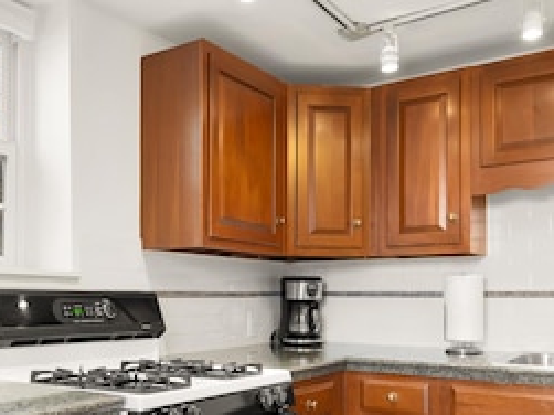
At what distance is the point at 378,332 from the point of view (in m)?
3.45

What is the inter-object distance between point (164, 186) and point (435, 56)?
1.40m

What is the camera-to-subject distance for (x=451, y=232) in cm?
306

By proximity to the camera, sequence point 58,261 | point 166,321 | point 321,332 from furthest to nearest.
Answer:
1. point 321,332
2. point 166,321
3. point 58,261

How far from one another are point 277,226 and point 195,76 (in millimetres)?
773

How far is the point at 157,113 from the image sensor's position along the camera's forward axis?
2.75 m

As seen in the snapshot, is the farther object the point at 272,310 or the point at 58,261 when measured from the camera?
the point at 272,310

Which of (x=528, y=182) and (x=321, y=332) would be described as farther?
(x=321, y=332)

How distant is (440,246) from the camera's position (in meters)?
3.08

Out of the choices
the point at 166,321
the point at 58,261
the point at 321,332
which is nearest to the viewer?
the point at 58,261

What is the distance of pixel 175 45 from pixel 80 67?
590 mm

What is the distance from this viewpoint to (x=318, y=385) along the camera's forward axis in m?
2.62

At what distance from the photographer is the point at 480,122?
3.05 m

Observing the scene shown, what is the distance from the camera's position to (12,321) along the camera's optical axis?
6.72ft

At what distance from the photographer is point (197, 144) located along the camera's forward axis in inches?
105

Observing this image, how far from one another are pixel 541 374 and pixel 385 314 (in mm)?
1047

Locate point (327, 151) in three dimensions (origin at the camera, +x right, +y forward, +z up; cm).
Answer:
(21, 323, 24)

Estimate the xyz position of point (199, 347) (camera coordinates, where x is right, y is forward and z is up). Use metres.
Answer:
(-0.35, 2.99, -0.63)

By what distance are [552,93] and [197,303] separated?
1.65 metres

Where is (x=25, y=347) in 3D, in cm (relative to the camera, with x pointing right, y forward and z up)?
(-82, 209, -45)

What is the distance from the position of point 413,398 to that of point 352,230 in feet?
2.80

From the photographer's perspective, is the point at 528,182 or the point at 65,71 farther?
the point at 528,182

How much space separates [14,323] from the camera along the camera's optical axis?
205 cm
